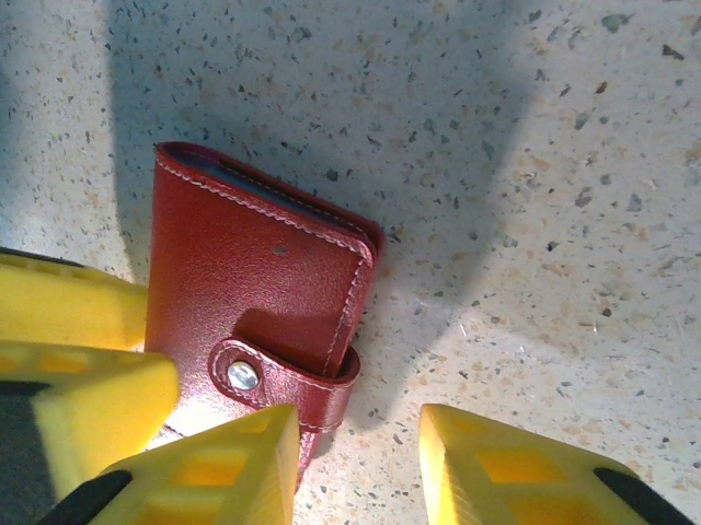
The spot at pixel 234,303 has a depth from the camera of 12.2 cm.
The distance from the camera to the spot at pixel 495,391 is 11.9 cm.
Straight-line distance, the spot at pixel 479,288 to the spot at pixel 27,324: 14.9 cm.
